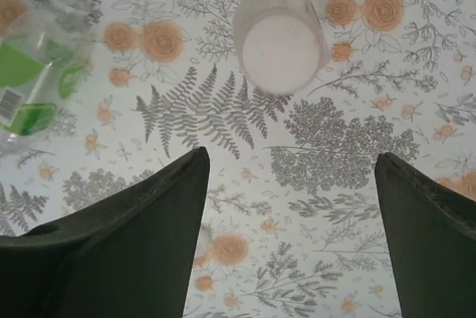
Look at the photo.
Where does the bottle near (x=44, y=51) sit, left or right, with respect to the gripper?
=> Left
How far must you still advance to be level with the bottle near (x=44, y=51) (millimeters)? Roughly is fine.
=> ~166 mm
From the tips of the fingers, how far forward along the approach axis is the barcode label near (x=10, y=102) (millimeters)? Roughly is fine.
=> ~137 mm
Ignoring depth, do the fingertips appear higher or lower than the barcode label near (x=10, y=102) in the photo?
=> Lower
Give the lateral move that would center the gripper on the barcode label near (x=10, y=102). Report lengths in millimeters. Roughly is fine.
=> Left: 244 mm
